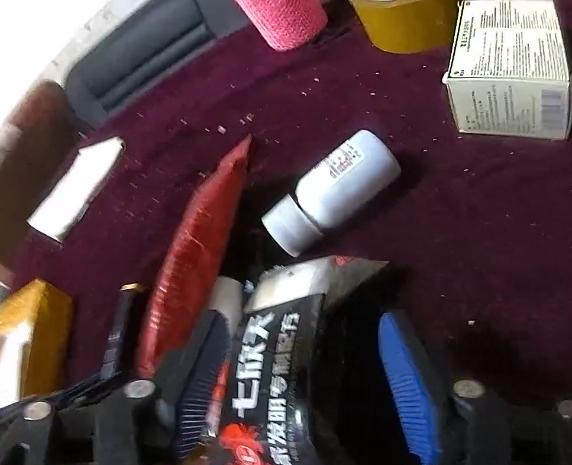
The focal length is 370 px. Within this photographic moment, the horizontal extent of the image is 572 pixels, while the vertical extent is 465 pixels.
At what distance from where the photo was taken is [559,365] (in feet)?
0.35

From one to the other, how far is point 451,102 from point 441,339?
126mm

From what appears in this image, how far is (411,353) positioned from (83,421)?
8.5cm

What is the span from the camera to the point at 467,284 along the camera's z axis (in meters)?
0.15

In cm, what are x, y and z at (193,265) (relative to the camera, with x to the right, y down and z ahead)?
(-4.9, 1.8, 18.8)

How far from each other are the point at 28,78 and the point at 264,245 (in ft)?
6.59

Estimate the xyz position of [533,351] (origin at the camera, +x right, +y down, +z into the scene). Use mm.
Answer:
(99, 49, 117)

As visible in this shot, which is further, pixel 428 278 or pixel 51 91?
pixel 51 91

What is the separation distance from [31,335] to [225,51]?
43.3 cm

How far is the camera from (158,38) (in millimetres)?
1186

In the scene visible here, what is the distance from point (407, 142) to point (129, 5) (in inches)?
63.28

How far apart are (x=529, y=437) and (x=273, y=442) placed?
0.08 m

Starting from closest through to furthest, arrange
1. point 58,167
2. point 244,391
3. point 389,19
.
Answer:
point 244,391, point 389,19, point 58,167

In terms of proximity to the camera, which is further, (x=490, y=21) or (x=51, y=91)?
(x=51, y=91)

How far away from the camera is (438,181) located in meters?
0.19

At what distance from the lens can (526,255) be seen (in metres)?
0.14

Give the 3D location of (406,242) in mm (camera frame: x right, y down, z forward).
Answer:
(61, 5, 177)

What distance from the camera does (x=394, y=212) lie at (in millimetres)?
192

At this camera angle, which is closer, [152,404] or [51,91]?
[152,404]

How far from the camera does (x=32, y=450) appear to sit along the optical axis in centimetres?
5.3

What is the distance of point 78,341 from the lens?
288 millimetres

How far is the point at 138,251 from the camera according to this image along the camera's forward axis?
307 millimetres

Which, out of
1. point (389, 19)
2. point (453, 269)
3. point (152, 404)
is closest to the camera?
point (152, 404)
